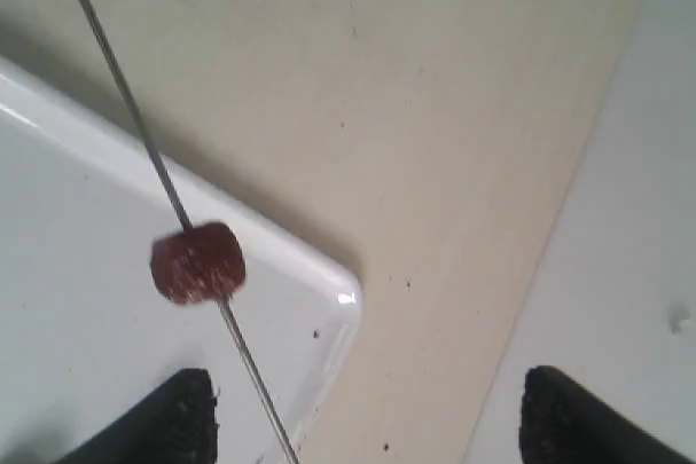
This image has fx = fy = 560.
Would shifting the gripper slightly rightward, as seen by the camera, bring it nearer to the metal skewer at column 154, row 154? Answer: no
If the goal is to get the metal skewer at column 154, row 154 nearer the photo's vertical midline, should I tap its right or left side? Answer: left
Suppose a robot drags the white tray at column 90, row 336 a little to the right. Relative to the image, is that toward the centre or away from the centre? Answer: toward the centre
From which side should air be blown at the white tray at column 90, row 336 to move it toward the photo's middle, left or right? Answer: left
